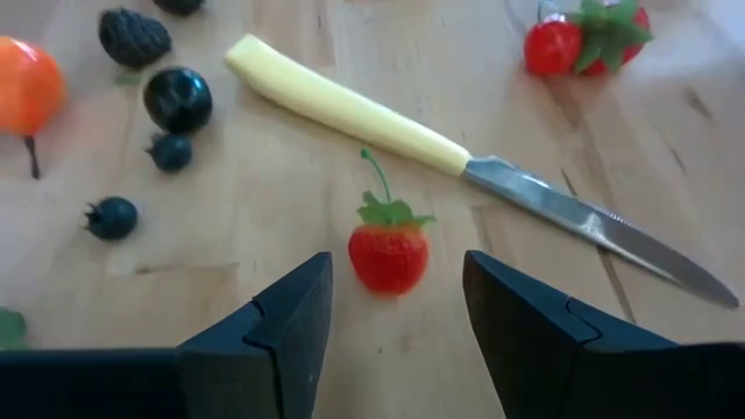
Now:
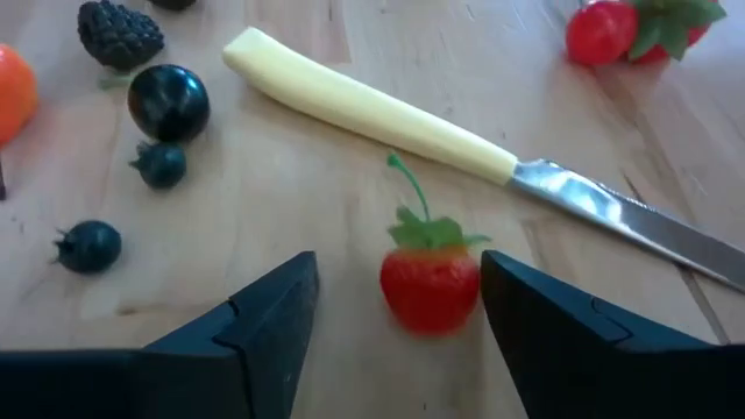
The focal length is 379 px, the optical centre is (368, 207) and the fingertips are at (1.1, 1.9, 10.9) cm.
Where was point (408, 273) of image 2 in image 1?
[370, 244]
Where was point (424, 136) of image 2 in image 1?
[393, 134]
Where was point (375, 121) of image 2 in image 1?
[352, 120]
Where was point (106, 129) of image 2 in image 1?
[123, 119]
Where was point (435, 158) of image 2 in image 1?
[402, 153]
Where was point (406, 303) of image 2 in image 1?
[368, 268]
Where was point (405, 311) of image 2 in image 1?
[367, 274]
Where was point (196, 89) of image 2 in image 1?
[201, 88]
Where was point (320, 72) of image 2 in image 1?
[307, 76]
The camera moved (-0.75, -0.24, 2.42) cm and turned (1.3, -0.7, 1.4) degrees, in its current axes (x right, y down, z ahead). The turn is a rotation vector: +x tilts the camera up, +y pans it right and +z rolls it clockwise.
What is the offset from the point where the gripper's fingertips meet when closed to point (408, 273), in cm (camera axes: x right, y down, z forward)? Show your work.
In image 1: (370, 244)
Lens distortion: small
With the camera's turn undone = (370, 244) rotated by (-1.3, 0.7, -1.4) degrees = (376, 253)
Shift in x = 376 - 408 = -32 px
Pixels from centre = 376 - 368 = 8 px
Depth = (focal length * move right - pixels from centre * move ahead) / shift = (379 * (-0.75) - 8 * 2.42) / (-32) = (-284.25 - 19.36) / (-32) = -303.61 / (-32) = 9.5 cm
Right of the camera = (x - centre x) * depth / focal length = (408 - 368) * 9.5 / 379 = 1.0 cm
Down from the camera = (y - centre y) * depth / focal length = (273 - 207) * 9.5 / 379 = 1.7 cm
From the fingertips = (right, down, depth) - fingertips = (1.0, 1.7, 9.5) - (1.1, 1.9, 10.9) = (-0.1, -0.2, -1.4) cm
Is that point where the fingertips would close? yes
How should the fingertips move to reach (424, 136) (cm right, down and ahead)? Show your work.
In image 1: (393, 134)
Lens distortion: small
With the camera's turn undone = (393, 134) rotated by (-1.3, 0.7, -1.4) degrees = (396, 142)
Shift in x = 396 - 424 = -28 px
Pixels from centre = 396 - 368 = 28 px
Depth = (focal length * move right - pixels from centre * move ahead) / shift = (379 * (-0.75) - 28 * 2.42) / (-28) = (-284.25 - 67.76) / (-28) = -352.01 / (-28) = 12.6 cm
Right of the camera = (x - centre x) * depth / focal length = (424 - 368) * 12.6 / 379 = 1.9 cm
Down from the camera = (y - centre y) * depth / focal length = (136 - 207) * 12.6 / 379 = -2.4 cm
From the fingertips = (right, down, depth) - fingertips = (1.9, -2.4, 12.6) - (1.1, 1.9, 10.9) = (0.8, -4.3, 1.7) cm
Is that point where the fingertips would close? no
